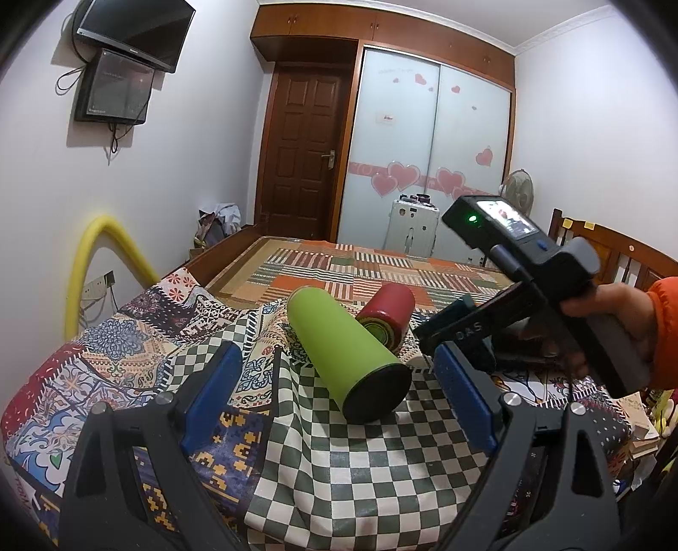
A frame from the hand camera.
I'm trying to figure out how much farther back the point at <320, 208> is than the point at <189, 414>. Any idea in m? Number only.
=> 2.67
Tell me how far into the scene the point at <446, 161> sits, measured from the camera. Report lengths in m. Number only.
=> 1.98
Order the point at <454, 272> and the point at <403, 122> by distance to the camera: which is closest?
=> point at <454, 272>
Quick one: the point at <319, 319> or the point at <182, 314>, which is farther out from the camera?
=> point at <182, 314>
